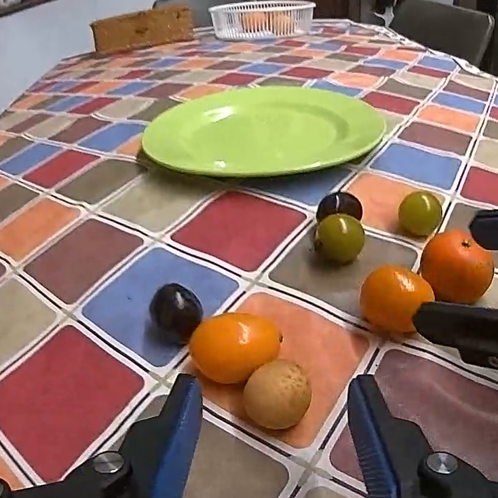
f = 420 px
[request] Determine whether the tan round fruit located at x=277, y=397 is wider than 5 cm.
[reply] no
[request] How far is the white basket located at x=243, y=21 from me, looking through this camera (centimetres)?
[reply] It's roughly 82.9 cm from the lens.
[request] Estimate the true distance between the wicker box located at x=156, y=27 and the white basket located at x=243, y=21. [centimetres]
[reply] Roughly 22.6 cm.
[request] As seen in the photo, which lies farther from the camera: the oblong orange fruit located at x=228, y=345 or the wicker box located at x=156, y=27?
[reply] The more distant is the wicker box.
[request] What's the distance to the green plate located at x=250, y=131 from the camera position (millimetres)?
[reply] Estimated at 380 mm.
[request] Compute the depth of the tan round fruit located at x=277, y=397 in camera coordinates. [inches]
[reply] The tan round fruit located at x=277, y=397 sits about 6.0 in away.
